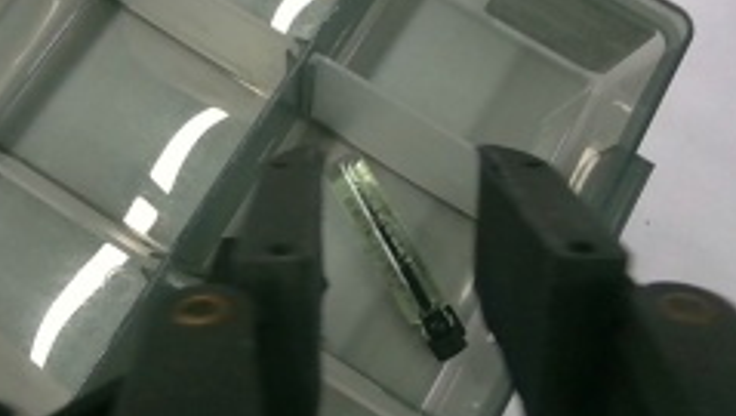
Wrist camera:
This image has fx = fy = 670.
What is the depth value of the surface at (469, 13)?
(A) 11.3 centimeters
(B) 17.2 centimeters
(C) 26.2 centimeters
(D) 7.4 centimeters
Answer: B
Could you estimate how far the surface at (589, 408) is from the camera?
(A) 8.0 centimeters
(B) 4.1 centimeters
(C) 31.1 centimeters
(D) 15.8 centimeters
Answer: A
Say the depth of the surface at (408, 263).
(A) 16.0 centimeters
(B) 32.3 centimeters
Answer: A
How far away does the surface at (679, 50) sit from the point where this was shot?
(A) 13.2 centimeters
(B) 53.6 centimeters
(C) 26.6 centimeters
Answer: A
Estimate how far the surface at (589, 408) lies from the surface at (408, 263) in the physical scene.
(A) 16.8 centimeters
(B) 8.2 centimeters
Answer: B
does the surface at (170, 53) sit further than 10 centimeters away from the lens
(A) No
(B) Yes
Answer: B
